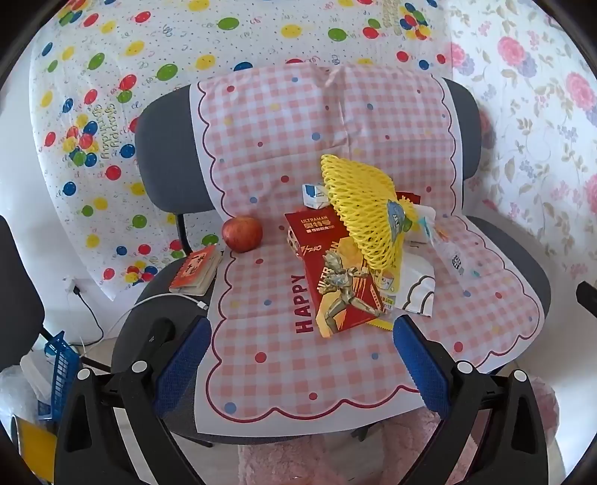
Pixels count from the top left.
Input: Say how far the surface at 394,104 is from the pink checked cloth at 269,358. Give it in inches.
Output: 19.9
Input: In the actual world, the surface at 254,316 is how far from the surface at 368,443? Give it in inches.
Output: 21.3
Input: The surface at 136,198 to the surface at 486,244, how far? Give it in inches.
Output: 34.4
